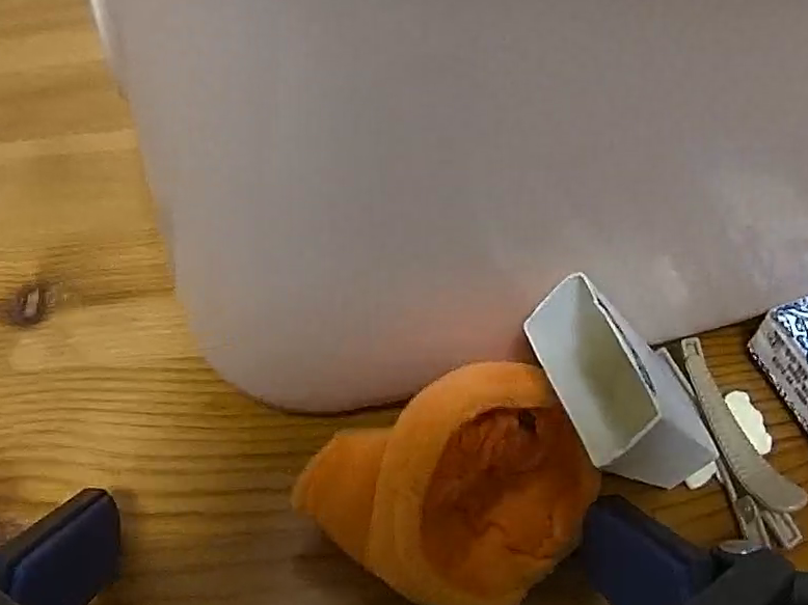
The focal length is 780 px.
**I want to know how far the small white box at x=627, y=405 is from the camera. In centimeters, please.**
roughly 12.2 centimeters

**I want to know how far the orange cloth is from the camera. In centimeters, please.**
roughly 14.0 centimeters

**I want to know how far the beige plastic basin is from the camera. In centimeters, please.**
roughly 8.9 centimeters

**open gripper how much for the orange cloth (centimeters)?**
roughly 4.7 centimeters

